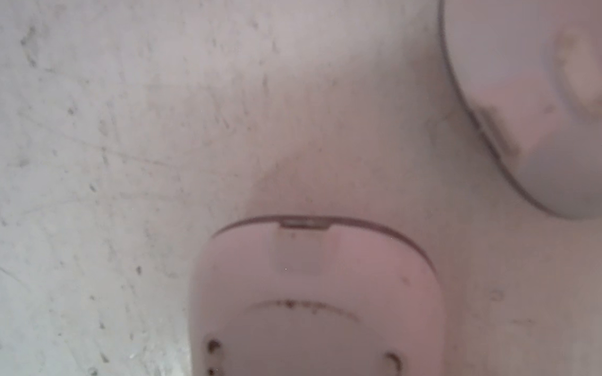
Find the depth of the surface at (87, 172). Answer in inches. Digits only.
3.8
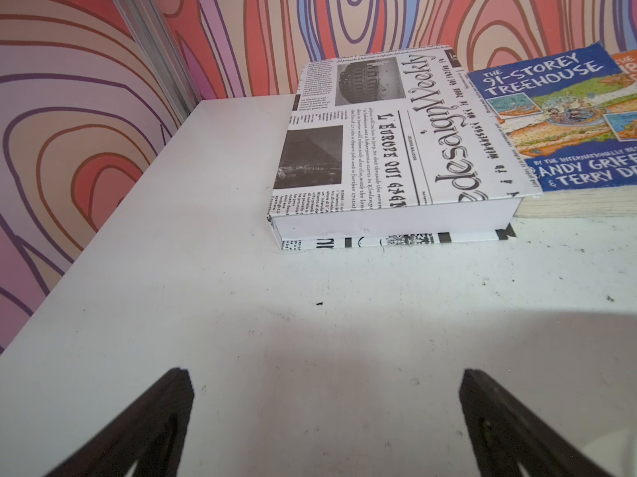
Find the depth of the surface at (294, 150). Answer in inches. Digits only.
9.1
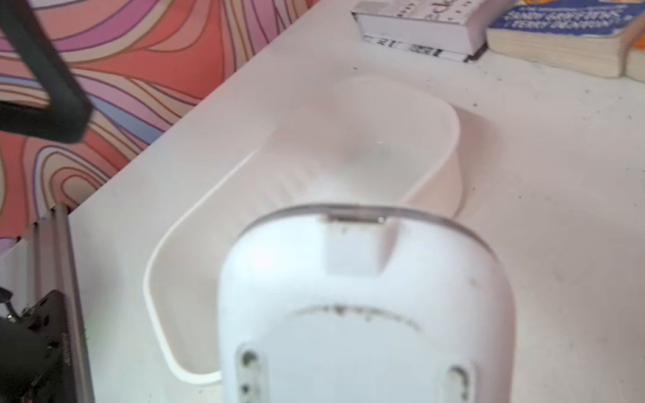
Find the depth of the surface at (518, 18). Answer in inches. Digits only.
14.7
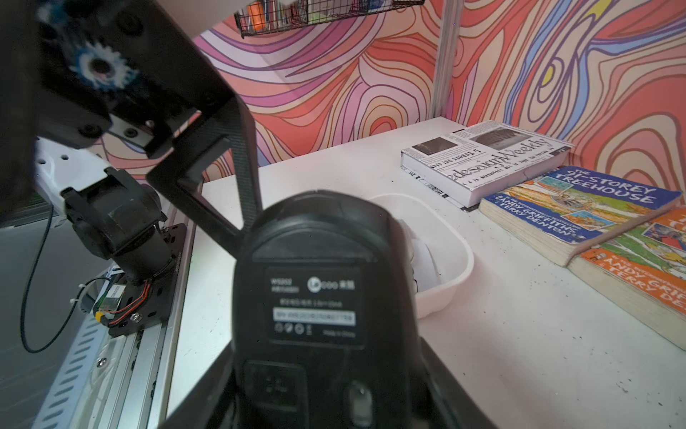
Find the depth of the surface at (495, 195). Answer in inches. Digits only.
15.4
